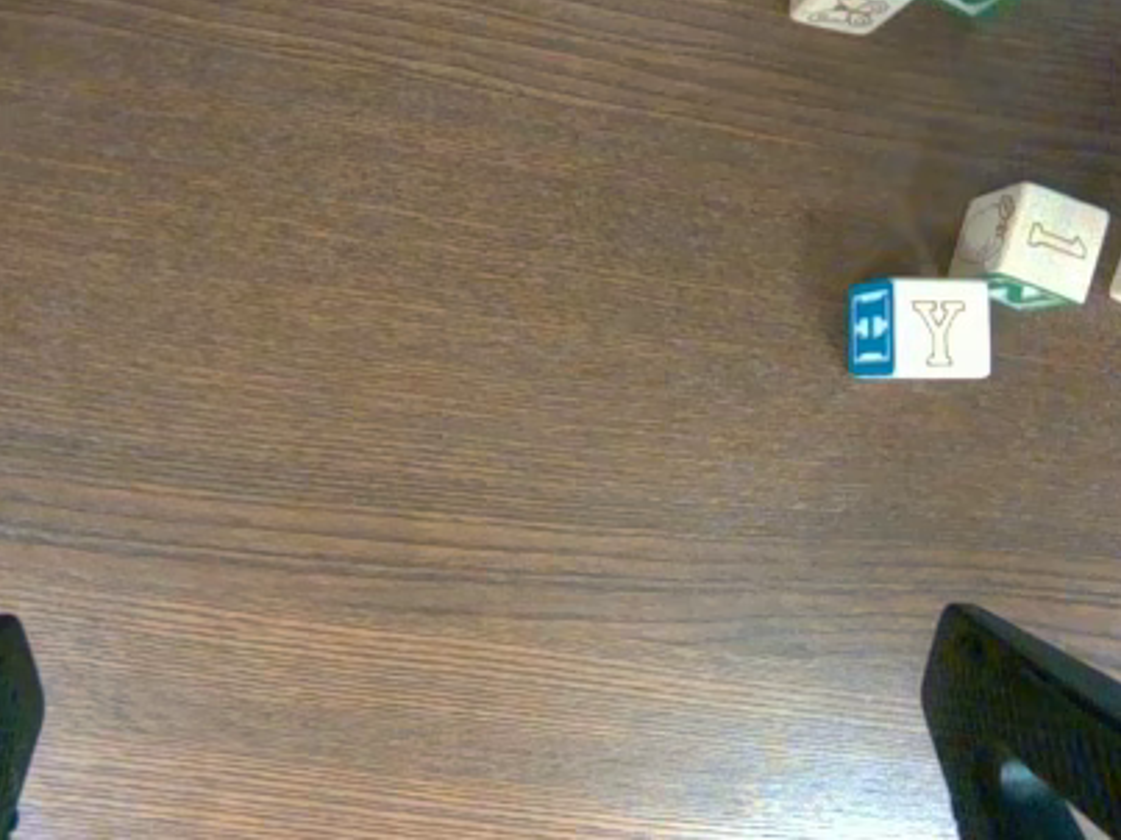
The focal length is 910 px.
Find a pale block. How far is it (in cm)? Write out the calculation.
Location: (916, 321)
Edges: (919, 279), (919, 376)
Size in pixels = 376 − 279 = 97 px
True size ≈ 3.0 cm
Depth = focal length × true size ÷ size in pixels = 910 × 3.0 ÷ 97 = 28.1 cm
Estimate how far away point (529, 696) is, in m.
0.29
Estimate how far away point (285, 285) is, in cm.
28.9
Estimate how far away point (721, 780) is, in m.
0.29
